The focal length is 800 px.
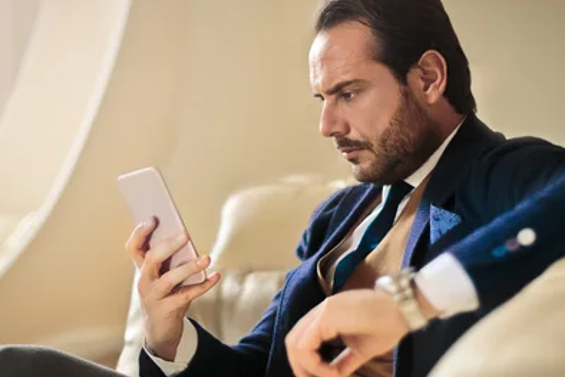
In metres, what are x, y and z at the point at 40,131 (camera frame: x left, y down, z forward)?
(0.74, -0.18, 2.46)

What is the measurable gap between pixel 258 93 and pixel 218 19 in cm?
26

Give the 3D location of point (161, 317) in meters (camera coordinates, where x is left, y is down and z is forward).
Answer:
(0.16, 0.17, 1.06)

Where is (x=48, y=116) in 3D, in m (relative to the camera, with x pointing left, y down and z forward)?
(0.72, -0.22, 2.46)

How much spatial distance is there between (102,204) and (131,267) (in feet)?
0.59

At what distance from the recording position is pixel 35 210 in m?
2.44

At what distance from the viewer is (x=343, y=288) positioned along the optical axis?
42.1 inches

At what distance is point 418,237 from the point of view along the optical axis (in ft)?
3.19

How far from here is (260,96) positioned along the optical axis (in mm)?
2055

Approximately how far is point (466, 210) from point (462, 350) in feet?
1.25

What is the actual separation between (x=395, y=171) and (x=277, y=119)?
0.96 metres

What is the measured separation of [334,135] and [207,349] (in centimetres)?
34

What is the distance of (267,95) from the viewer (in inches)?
80.3

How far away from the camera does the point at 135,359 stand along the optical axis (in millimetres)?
1500

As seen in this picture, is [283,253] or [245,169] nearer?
[283,253]

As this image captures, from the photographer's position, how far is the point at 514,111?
1.53 m

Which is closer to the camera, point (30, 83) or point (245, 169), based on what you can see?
point (245, 169)

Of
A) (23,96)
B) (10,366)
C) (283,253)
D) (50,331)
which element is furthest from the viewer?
(23,96)

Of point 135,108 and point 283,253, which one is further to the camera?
point 135,108

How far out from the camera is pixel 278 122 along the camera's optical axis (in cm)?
201

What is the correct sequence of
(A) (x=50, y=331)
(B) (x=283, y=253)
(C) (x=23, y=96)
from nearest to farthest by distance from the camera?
(B) (x=283, y=253) < (A) (x=50, y=331) < (C) (x=23, y=96)

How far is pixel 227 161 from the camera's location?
6.97ft

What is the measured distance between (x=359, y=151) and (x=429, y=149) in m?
0.10
